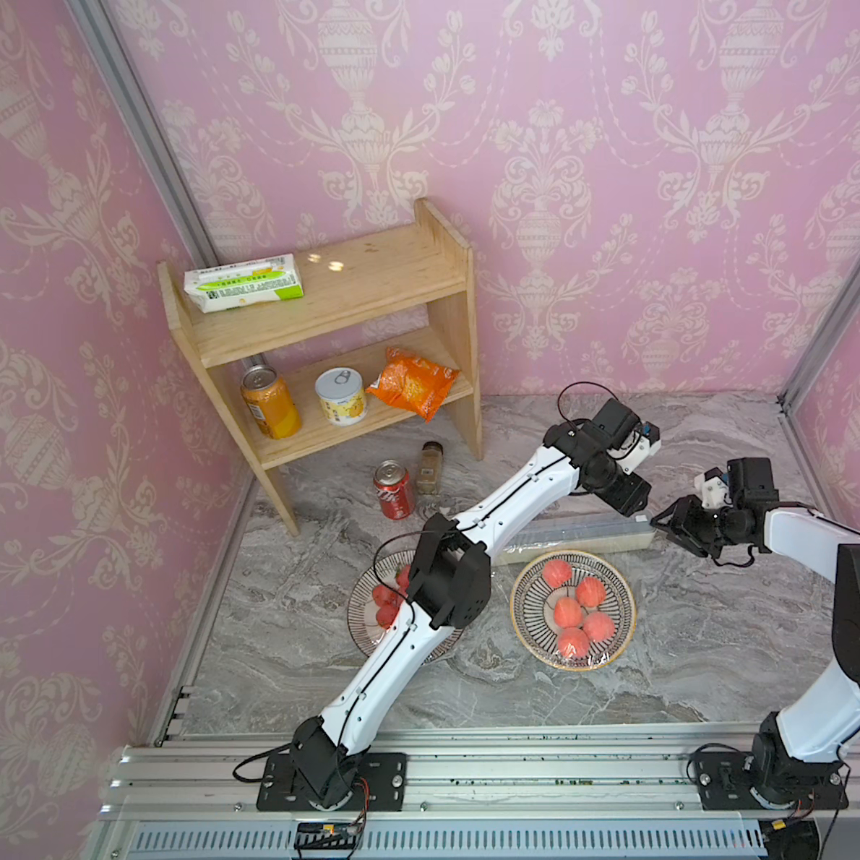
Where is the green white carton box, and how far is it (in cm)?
(264, 280), 72.3 cm
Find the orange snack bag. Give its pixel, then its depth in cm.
(407, 381), 89.0 cm
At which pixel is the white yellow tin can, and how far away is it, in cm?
(340, 389), 87.0 cm
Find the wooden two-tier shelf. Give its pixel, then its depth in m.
(380, 339), 1.128 m
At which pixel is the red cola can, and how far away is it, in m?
(393, 484), 0.952 m
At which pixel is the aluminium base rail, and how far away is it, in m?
(528, 798), 0.743 m
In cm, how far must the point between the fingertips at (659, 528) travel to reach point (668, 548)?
5.4
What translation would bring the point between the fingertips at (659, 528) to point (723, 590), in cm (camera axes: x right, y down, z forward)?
10.3, 10.5, -2.6
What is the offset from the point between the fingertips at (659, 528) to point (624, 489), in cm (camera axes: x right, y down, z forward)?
-8.6, -7.7, -10.2
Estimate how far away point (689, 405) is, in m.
1.22
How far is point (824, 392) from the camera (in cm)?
114.7
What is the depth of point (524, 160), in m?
0.86
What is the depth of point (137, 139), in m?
0.81
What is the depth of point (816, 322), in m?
1.11
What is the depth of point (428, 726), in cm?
80.4
